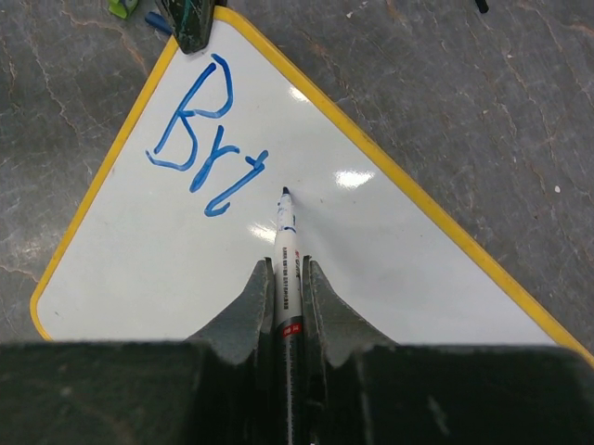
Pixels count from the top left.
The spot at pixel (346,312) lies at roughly 9 centimetres from the camera.
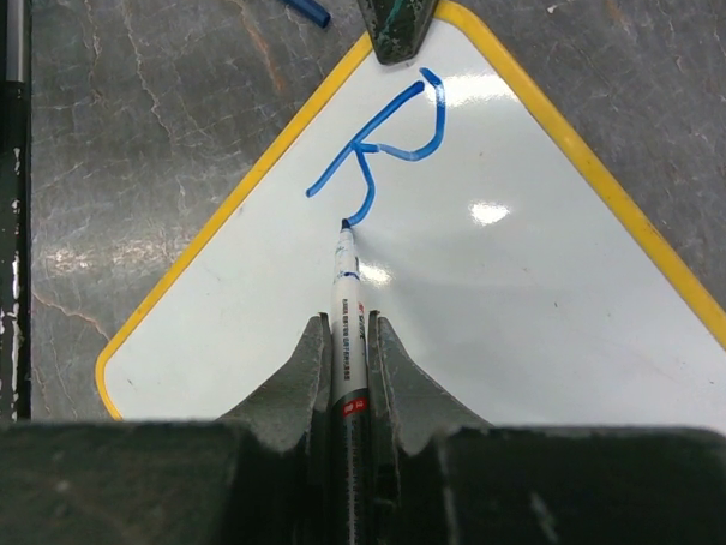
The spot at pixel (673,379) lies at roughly 16 centimetres from the camera.
